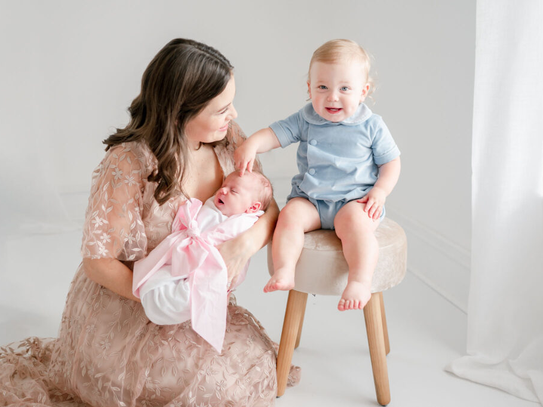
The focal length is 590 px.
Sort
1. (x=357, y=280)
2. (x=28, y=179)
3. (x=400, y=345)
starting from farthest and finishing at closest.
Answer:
(x=28, y=179), (x=400, y=345), (x=357, y=280)

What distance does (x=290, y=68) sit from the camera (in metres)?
3.45

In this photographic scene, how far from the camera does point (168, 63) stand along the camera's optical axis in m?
1.54

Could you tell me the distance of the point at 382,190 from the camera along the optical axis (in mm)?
1750

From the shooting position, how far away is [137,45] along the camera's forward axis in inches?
124

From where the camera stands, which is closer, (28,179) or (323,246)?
(323,246)

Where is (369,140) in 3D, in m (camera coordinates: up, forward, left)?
(0.19, 1.77, -0.29)

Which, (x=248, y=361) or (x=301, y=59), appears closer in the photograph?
(x=248, y=361)

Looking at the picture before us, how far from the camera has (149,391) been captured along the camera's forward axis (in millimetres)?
1642

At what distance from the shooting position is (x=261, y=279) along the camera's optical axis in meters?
2.71

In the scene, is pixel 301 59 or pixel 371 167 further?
pixel 301 59

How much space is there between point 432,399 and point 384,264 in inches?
20.9

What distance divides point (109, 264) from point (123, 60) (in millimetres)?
1867

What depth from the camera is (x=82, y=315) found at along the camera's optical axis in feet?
5.66

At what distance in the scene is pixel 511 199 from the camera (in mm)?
1911

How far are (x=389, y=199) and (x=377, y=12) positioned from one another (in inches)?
37.7

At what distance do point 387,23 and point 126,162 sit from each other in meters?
1.77

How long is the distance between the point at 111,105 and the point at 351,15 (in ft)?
4.59

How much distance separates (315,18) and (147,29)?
3.14 feet

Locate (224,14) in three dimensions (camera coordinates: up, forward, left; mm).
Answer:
(1037, 3224, 258)

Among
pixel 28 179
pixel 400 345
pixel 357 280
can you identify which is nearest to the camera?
pixel 357 280

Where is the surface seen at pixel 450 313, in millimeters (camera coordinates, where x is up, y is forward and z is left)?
(-452, 2415, -735)

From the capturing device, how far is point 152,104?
158 centimetres
